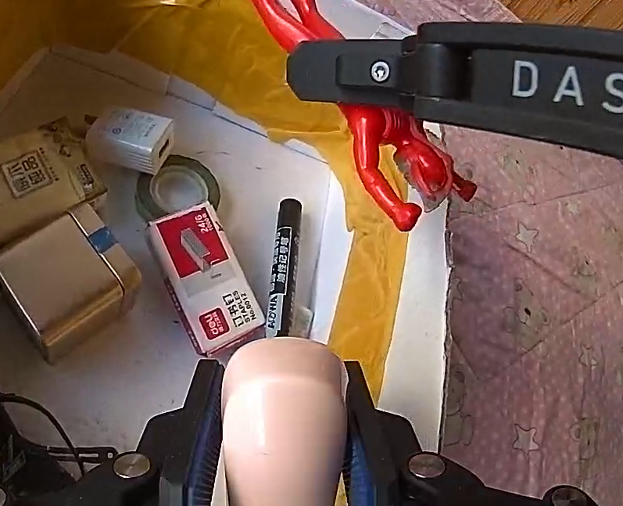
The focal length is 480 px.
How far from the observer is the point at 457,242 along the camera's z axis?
362 millimetres

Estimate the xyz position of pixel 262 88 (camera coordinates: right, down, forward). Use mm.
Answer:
(-30, -102, 286)

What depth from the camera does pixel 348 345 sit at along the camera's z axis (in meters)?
0.22

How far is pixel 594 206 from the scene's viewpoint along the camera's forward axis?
515 mm

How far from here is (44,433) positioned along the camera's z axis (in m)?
0.18

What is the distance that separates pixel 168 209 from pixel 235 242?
0.04 m

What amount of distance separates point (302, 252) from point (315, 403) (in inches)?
8.20

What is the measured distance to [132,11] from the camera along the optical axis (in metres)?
0.24

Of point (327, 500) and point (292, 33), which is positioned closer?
point (327, 500)

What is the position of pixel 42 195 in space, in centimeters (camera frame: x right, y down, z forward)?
(-13.0, -2.8, 20.7)

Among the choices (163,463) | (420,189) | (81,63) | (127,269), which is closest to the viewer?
(163,463)

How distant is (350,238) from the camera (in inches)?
10.81

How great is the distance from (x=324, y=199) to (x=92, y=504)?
10.60 inches

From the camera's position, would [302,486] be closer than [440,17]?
Yes

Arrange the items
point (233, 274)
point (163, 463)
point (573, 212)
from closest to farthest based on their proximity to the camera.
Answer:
point (163, 463), point (233, 274), point (573, 212)

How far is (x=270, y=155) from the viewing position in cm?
31.6

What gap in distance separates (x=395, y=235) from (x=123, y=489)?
0.16 meters

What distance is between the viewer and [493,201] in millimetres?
407

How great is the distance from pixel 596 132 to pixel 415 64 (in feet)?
0.12

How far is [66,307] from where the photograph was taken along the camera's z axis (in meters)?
0.17

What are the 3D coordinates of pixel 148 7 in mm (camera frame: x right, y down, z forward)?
(-91, -141, 239)

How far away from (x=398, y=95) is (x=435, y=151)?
0.093 ft

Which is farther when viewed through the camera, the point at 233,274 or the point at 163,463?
the point at 233,274
